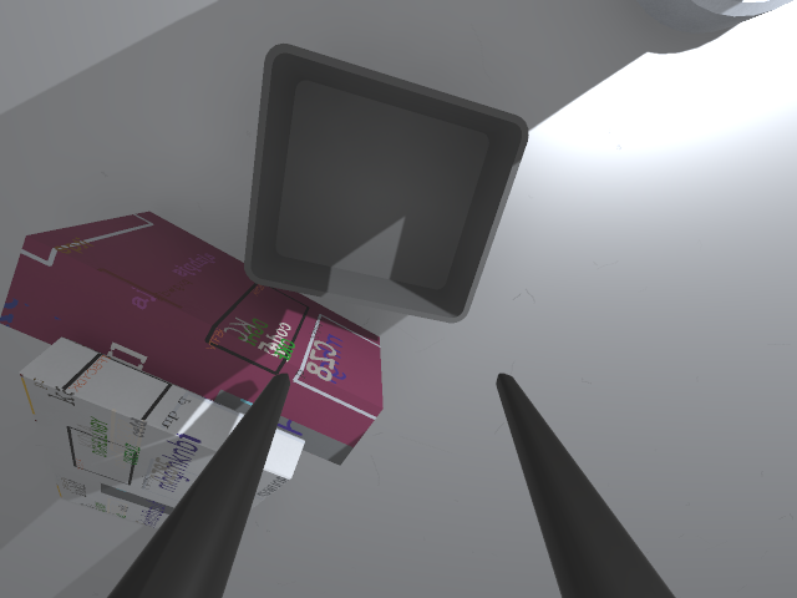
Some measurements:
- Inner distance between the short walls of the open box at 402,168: 0.083 m
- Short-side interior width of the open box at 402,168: 0.073 m
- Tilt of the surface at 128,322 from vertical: 90°
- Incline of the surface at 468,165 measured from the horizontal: 0°
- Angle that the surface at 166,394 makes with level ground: 66°
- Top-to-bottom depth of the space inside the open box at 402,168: 0.035 m
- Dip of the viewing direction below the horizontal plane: 69°
